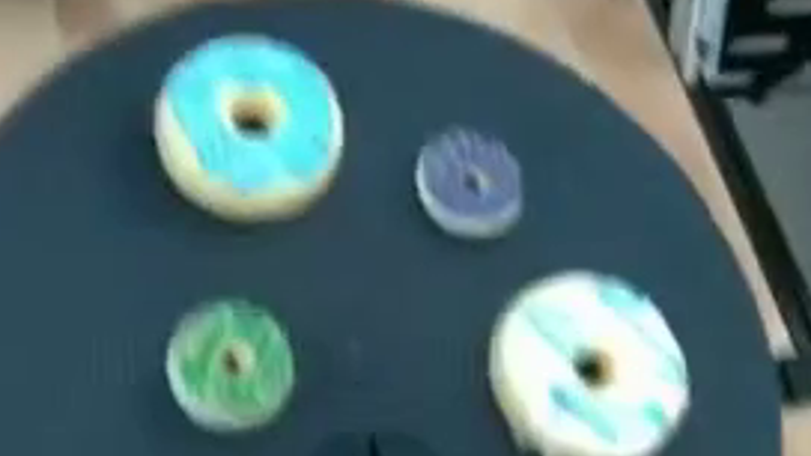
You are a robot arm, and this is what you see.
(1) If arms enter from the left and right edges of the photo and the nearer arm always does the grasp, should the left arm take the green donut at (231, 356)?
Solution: yes
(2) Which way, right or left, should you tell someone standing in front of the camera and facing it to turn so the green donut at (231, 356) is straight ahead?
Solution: right
